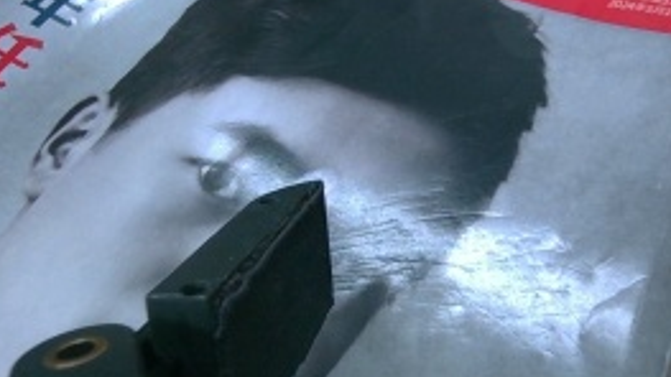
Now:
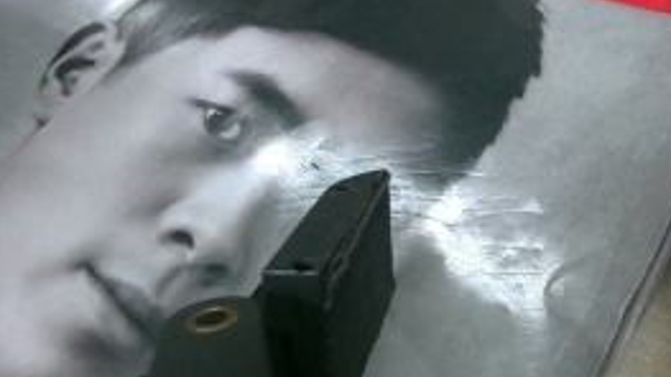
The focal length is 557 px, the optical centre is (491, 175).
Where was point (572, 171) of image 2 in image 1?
moved
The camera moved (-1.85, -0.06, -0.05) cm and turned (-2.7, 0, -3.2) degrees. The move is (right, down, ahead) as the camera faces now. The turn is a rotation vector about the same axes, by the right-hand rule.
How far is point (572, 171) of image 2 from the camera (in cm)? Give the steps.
Match in image 1: it moved, so can't triangulate
Estimated depth ≈ 9.8 cm
